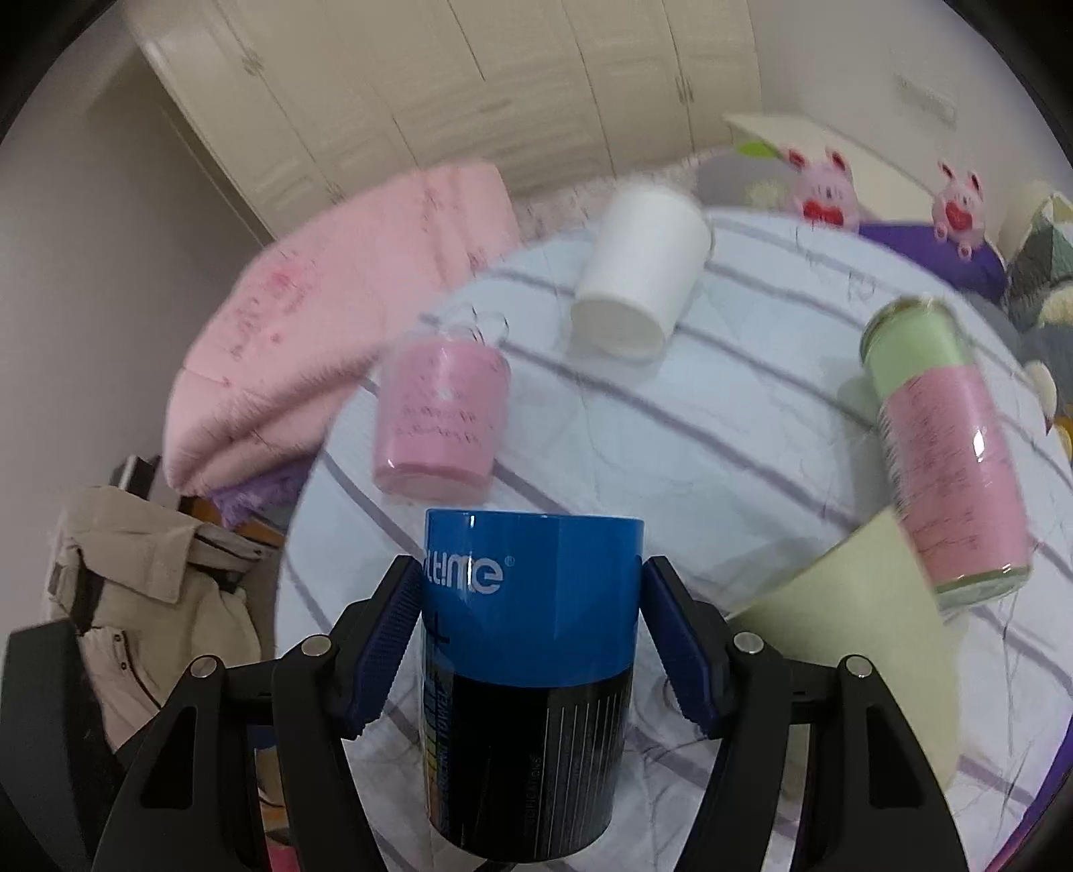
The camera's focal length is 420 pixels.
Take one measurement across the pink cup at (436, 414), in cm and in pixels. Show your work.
True span ≈ 6.1 cm
Edges: (377, 409), (505, 420)
Apparent span = √((505 - 377)² + (420 - 409)²) = 128 px
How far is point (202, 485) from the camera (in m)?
0.785
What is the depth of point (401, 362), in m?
0.185
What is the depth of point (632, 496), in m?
0.183
